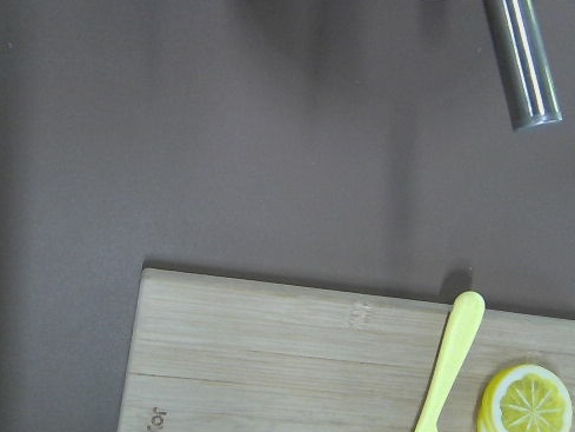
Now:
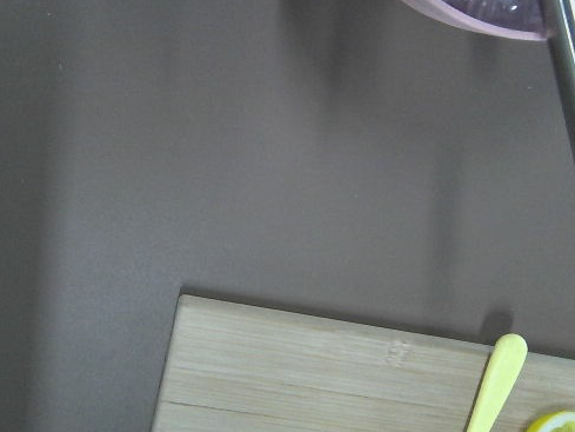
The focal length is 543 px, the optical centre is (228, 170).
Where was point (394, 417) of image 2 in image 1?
[359, 377]
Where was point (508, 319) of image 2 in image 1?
[467, 278]
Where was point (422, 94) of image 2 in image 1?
[374, 60]
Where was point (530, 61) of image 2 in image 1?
[477, 23]
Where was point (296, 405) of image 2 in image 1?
[263, 371]
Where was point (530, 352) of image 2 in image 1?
[489, 309]
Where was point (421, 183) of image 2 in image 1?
[376, 148]
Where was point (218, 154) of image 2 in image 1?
[174, 127]
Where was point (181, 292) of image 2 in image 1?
[144, 265]
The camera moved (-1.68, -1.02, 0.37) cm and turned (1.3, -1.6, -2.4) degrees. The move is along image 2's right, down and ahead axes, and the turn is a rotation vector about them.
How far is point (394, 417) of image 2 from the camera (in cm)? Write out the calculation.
In image 1: (359, 377)
Lens distortion: small
With the camera's turn undone = (359, 377) rotated by (-1.3, 1.6, 2.4) degrees = (367, 398)
Disparity in x = 367 - 394 = -27 px
Pixels from centre = 367 - 228 = 139 px
Depth = (focal length · move right - pixels from centre · move ahead) / disparity = (543 · (-1.68) - 139 · 0.37) / (-27) = (-912.24 - 51.43) / (-27) = -963.67 / (-27) = 35.7 cm
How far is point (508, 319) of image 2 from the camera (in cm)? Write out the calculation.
In image 1: (467, 278)
Lens distortion: small
With the camera's turn undone = (467, 278) rotated by (-1.3, 1.6, 2.4) degrees = (481, 303)
Disparity in x = 481 - 508 = -27 px
Pixels from centre = 481 - 228 = 253 px
Depth = (focal length · move right - pixels from centre · move ahead) / disparity = (543 · (-1.68) - 253 · 0.37) / (-27) = (-912.24 - 93.61) / (-27) = -1005.85 / (-27) = 37.3 cm
